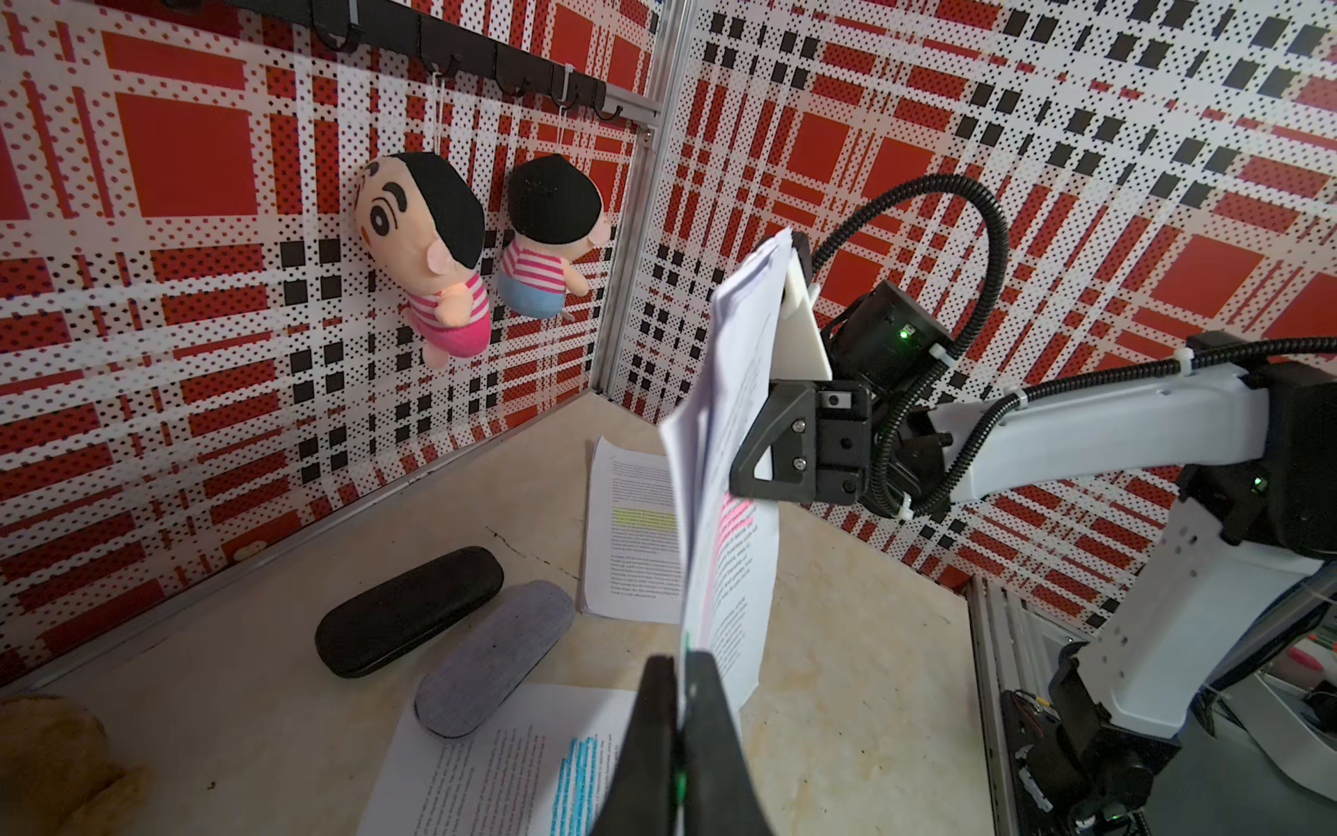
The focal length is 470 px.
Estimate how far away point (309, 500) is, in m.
0.533
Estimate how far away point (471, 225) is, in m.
0.415
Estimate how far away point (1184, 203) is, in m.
0.529
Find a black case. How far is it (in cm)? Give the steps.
Location: (383, 622)
Edges: (392, 578), (426, 640)
Span in pixels = sqrt((426 - 392)**2 + (640 - 578)**2) = 71 px
Actual span ~ 6.4 cm
Depth = focal length * actual span / span in pixels = 470 * 6.4 / 71 = 42.4 cm
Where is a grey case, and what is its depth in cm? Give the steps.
Location: (462, 692)
Edges: (470, 634), (518, 683)
Span in pixels = sqrt((518 - 470)**2 + (683 - 634)**2) = 69 px
Actual span ~ 5.9 cm
Depth = focal length * actual span / span in pixels = 470 * 5.9 / 69 = 40.2 cm
